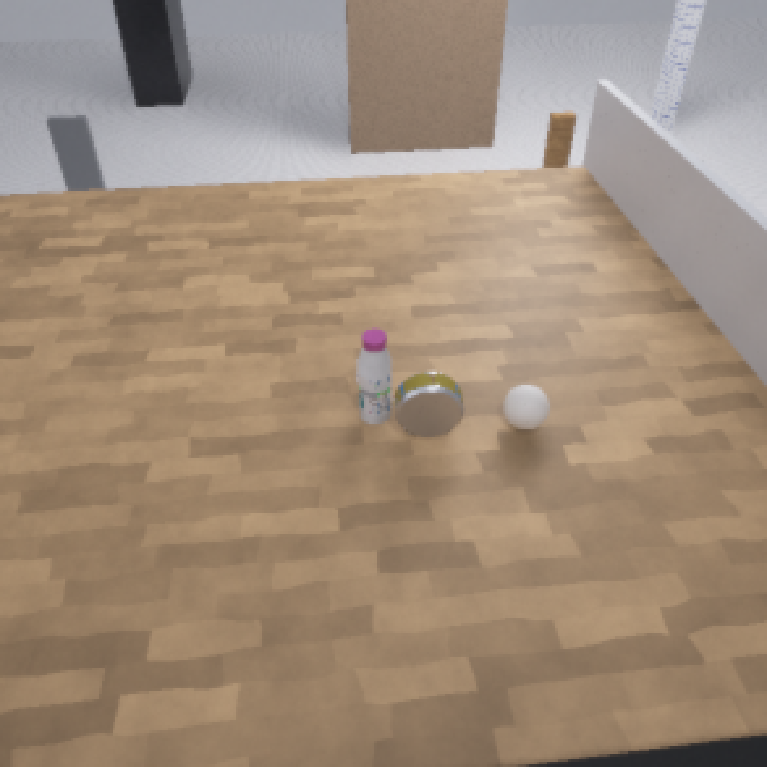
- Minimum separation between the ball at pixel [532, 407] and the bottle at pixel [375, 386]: 144mm
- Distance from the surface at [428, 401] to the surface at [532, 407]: 131mm
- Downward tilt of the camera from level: 41 deg
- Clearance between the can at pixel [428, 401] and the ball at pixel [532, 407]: 55mm
